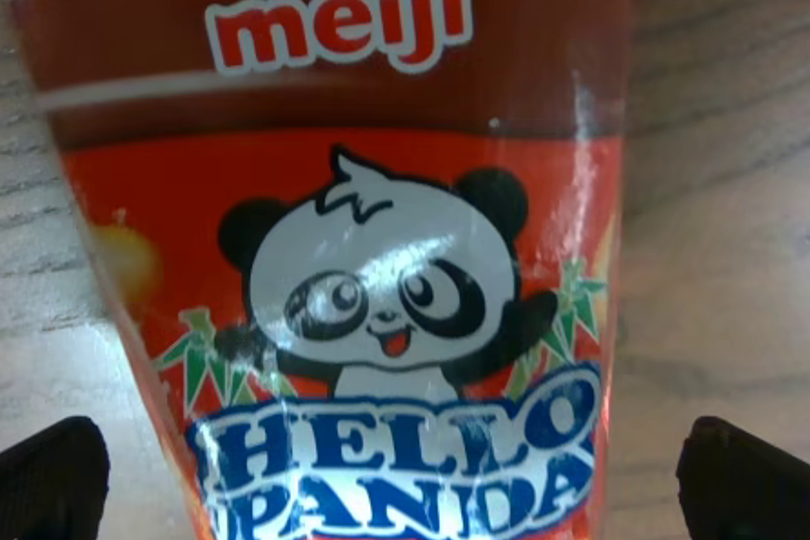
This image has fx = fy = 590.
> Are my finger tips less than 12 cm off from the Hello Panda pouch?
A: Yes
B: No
A
